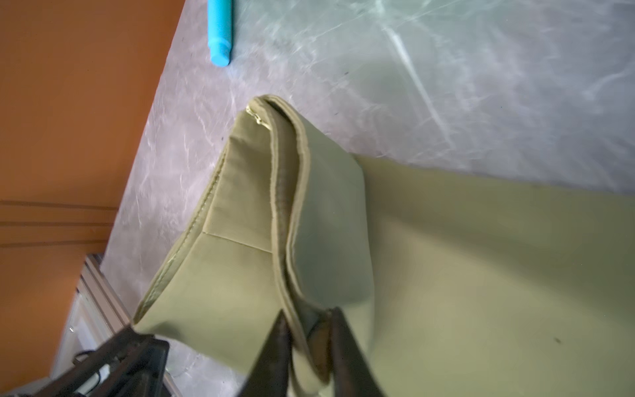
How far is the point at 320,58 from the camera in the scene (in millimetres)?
256

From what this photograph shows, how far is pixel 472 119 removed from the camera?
180mm

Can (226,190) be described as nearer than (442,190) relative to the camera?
Yes

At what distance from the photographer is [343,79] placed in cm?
23.9

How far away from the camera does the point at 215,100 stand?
0.336 metres

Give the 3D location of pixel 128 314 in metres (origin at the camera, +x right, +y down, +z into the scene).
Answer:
(-0.310, 0.195, 0.380)

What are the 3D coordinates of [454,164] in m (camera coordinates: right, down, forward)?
(0.118, -0.021, 0.182)

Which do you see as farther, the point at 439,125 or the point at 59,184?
the point at 59,184

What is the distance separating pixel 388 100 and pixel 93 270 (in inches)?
24.28

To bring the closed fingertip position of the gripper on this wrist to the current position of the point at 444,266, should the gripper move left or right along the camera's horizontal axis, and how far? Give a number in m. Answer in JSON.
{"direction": "right", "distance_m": 0.102}

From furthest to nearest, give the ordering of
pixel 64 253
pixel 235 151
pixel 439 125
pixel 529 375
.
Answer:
pixel 64 253 → pixel 439 125 → pixel 529 375 → pixel 235 151

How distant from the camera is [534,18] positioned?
0.555ft

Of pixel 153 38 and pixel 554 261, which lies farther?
pixel 153 38

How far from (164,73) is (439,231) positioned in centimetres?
50.2

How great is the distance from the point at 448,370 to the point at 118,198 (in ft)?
1.957

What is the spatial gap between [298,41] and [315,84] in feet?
0.212

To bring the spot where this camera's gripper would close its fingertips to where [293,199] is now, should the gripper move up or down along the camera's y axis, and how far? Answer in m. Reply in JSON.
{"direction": "up", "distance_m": 0.047}

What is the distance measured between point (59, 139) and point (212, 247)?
464mm

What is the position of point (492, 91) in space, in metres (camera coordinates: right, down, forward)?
(0.145, -0.075, 0.176)

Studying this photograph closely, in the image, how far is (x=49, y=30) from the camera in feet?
1.088

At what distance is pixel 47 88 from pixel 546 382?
650 mm

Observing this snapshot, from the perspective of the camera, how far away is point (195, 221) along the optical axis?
5.01 inches

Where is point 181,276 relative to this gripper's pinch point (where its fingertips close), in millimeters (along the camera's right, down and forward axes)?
(-71, -6, 31)

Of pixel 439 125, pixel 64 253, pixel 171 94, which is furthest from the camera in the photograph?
pixel 64 253

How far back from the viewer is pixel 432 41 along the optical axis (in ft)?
0.661

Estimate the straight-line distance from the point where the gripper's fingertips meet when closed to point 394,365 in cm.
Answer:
12.9

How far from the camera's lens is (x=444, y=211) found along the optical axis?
0.176m
